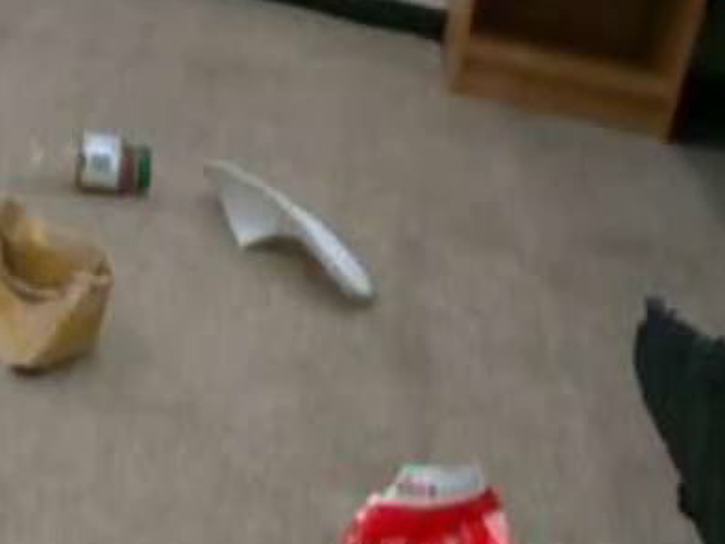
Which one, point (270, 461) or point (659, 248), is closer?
point (270, 461)

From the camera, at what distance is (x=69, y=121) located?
125.3cm

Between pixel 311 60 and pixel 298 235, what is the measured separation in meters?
0.74

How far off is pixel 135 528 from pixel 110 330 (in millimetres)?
241

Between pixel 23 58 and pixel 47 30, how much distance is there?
0.497 ft

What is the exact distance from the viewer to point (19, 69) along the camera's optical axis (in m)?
1.38

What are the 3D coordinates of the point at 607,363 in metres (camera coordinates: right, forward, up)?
(0.262, 1.046, -0.078)

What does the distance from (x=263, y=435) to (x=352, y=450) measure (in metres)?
0.08

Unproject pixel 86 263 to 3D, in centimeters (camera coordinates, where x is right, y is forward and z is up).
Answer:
(-26.2, 82.2, 0.6)

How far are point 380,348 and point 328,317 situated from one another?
0.07m

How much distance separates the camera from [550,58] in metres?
1.74

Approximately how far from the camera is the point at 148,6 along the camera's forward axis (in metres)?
1.78

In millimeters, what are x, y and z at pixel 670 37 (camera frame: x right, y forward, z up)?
(534, 1741, 309)

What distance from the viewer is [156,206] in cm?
110.1

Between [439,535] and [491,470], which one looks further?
[491,470]

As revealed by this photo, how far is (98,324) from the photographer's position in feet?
2.67

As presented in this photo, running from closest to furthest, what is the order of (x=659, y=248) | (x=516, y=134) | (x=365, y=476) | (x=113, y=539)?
(x=113, y=539), (x=365, y=476), (x=659, y=248), (x=516, y=134)

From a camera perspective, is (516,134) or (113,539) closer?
(113,539)

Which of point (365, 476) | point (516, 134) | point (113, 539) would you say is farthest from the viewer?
point (516, 134)

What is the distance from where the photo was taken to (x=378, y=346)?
96.2cm

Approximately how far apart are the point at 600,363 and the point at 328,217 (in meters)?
0.36

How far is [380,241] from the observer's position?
3.830 feet

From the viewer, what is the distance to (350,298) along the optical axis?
1027mm
